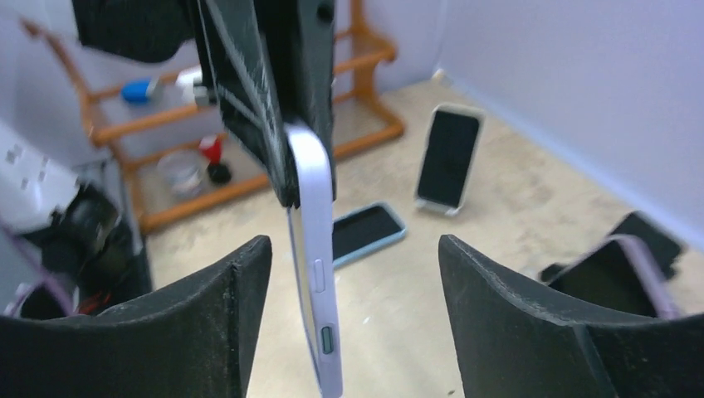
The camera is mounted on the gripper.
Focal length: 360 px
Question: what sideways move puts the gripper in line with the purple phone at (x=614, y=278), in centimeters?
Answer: 18.7 centimetres to the right

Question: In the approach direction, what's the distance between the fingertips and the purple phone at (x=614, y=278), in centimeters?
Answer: 3.8 centimetres

